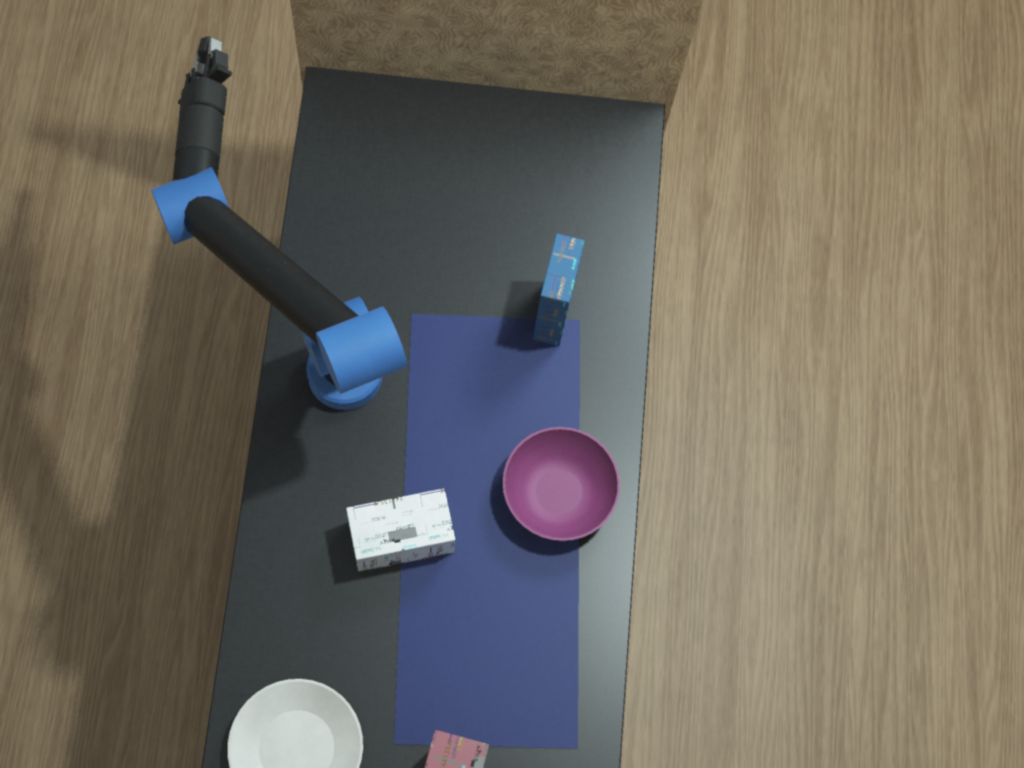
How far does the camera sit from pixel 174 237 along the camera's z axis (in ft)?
6.905

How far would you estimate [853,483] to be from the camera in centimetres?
288.0

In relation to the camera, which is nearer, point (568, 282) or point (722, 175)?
point (568, 282)

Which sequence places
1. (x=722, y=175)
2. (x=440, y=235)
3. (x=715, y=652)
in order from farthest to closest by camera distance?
(x=722, y=175) > (x=715, y=652) > (x=440, y=235)

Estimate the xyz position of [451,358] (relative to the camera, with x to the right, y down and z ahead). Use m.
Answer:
(-0.082, -0.034, 2.227)

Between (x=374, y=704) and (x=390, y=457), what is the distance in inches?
12.73

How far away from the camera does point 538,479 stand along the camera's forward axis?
2.174 meters

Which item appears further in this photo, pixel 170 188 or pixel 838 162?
pixel 838 162

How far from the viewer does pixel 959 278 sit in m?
3.017

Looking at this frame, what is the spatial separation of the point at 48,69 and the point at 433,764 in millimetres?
1730

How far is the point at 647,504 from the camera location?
2.848m

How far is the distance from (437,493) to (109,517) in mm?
918

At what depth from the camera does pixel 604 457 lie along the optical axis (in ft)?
7.074

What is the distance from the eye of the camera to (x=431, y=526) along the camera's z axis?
2.078 meters

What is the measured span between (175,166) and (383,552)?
56.7cm

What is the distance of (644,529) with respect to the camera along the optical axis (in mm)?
2834

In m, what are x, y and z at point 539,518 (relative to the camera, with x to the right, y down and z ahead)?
(0.036, 0.175, 2.152)
